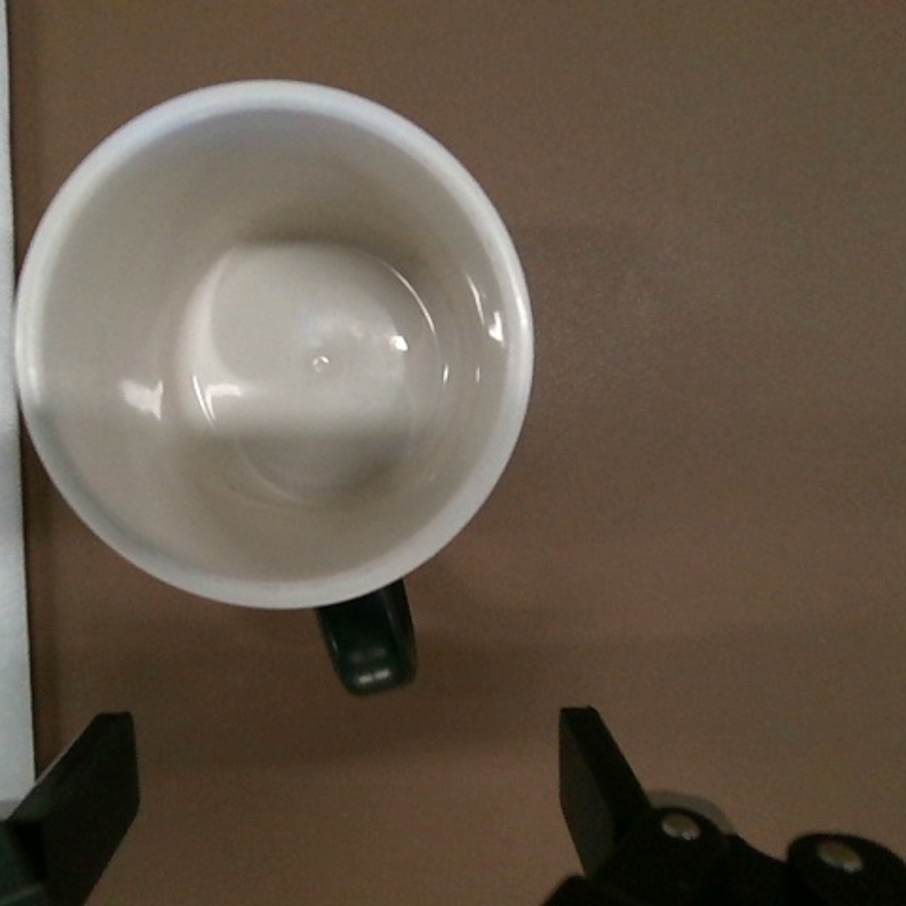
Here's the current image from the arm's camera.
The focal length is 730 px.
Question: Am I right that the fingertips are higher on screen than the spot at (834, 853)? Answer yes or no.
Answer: yes

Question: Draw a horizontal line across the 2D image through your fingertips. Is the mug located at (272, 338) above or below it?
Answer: above

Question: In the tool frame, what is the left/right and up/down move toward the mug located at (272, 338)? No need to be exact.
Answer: left: 0.02 m, up: 0.09 m

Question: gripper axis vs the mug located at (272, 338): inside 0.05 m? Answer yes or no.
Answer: no

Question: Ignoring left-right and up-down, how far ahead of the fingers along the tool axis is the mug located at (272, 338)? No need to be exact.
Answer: 0.06 m

